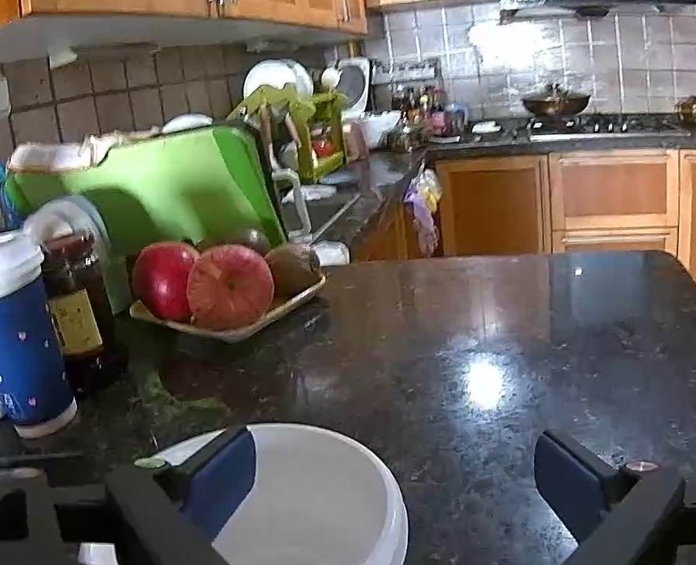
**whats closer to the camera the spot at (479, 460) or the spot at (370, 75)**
The spot at (479, 460)

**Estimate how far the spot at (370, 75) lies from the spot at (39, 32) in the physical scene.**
About 2.100 m

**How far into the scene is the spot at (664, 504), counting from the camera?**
About 0.070 m

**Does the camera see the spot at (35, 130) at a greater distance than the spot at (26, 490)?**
Yep

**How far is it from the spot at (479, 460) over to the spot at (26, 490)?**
About 0.273 m

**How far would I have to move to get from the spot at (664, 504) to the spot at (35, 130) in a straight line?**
About 1.319 m

